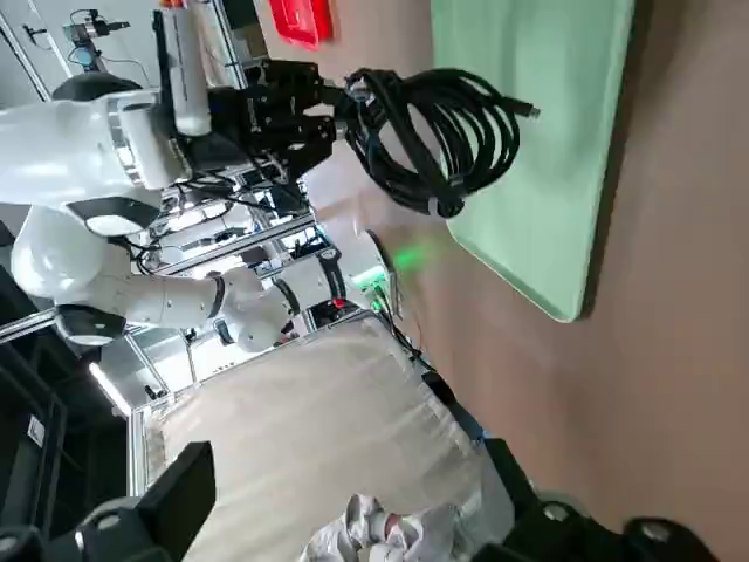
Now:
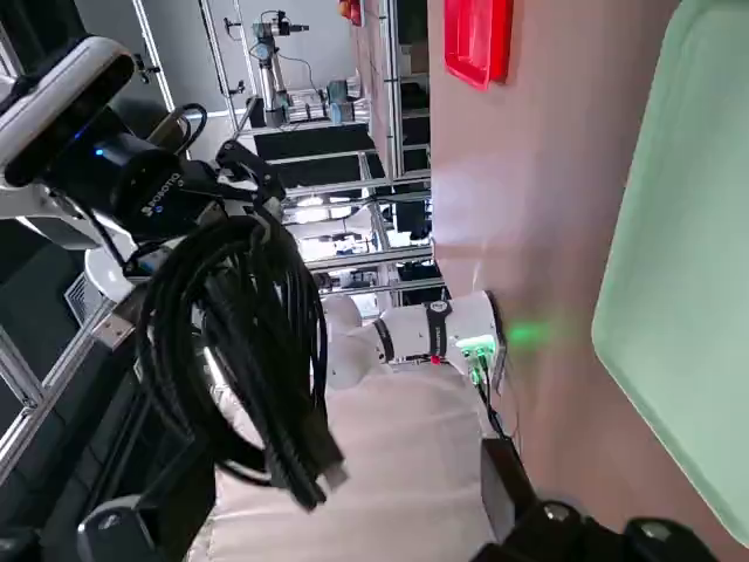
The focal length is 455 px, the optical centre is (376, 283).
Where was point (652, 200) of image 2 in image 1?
hidden
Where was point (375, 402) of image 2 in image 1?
[298, 373]
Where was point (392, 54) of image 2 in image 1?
[226, 38]
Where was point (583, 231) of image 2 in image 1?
hidden
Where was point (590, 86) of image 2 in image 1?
[395, 27]
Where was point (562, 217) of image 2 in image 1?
hidden
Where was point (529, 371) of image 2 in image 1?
[416, 284]
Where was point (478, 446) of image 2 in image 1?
[400, 382]
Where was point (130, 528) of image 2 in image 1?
on the gripper
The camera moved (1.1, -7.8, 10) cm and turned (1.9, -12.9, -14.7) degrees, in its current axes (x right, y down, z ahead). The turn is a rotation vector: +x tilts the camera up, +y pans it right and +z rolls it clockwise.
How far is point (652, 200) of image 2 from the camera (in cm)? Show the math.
Match in image 1: hidden, so can't triangulate
Depth ≈ 42.6 cm
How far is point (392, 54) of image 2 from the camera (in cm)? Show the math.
Match in image 1: (226, 38)
Lens distortion: small
With the camera's turn undone = (226, 38) rotated by (-1.9, 12.9, 14.7) degrees = (395, 49)
Parallax in y = 49 - 54 = -5 px, too small to triangulate
Depth ≈ 187.2 cm
